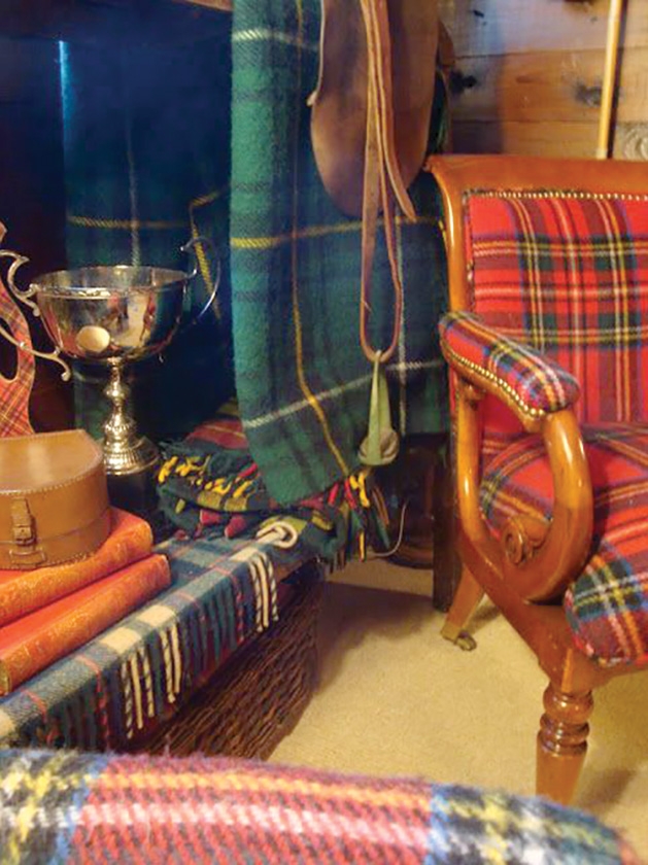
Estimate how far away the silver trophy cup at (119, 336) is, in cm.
116.3
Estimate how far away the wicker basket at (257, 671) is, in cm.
123.0
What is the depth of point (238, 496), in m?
1.223
